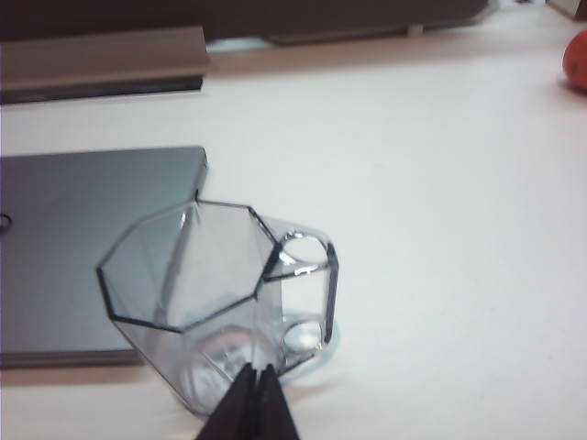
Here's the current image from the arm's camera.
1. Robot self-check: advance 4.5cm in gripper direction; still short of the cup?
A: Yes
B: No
A: Yes
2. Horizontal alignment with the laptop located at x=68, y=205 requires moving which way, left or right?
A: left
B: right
A: left
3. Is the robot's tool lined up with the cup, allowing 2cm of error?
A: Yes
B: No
B: No
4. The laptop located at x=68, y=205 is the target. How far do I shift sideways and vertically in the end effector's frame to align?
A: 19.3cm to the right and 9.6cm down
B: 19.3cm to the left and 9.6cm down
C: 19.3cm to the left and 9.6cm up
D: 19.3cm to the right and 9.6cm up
B: 19.3cm to the left and 9.6cm down
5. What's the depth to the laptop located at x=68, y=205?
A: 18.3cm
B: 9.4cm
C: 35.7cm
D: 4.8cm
C: 35.7cm
